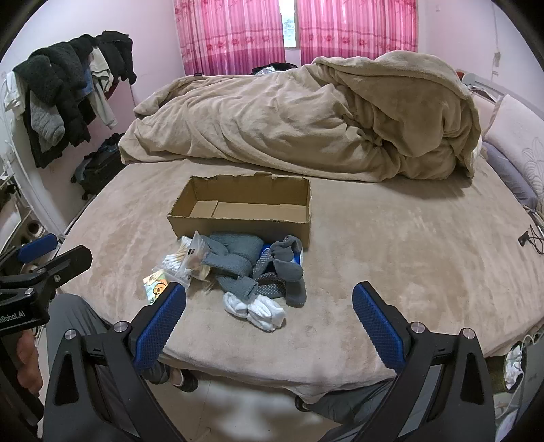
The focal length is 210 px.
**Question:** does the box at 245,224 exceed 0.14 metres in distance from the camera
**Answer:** Yes

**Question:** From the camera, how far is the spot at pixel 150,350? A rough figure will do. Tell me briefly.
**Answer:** Estimated at 0.06 metres.

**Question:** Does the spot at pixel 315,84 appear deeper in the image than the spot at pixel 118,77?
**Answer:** No

